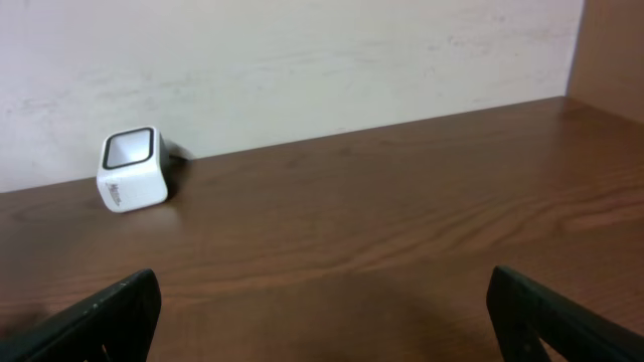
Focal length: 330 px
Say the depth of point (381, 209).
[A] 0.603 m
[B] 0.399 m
B
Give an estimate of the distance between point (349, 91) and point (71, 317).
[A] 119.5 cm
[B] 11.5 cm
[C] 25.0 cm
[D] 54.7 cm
D
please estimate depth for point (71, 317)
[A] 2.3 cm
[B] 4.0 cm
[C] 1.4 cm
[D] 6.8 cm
D
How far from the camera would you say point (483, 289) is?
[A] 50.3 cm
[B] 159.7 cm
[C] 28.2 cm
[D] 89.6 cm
C
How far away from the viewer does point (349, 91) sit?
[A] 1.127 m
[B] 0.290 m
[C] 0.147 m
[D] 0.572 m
D
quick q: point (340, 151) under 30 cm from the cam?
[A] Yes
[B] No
B
